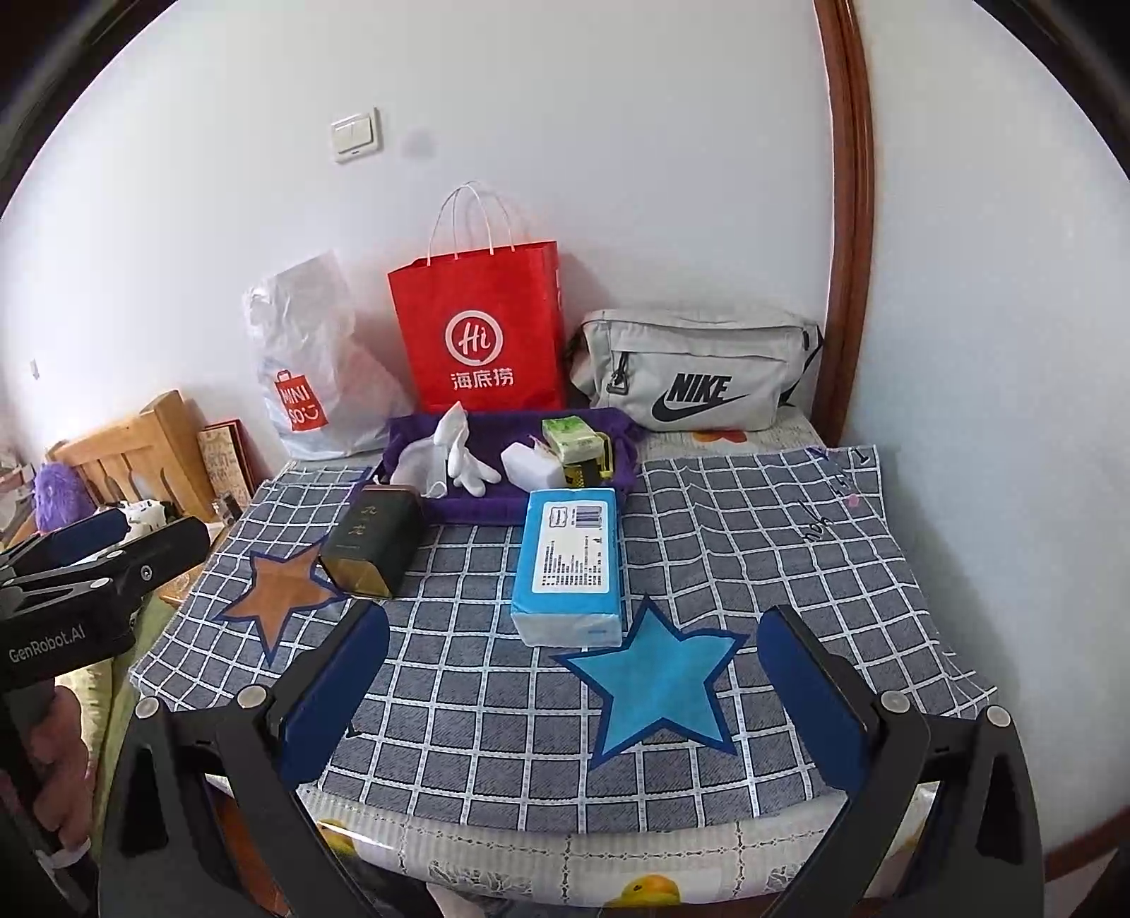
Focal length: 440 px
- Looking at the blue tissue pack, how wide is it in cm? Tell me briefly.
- 8.9cm or so.
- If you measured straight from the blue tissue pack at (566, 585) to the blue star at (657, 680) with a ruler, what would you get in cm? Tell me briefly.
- I get 11.2cm.
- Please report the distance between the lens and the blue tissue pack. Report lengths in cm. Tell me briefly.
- Estimated at 35.7cm.
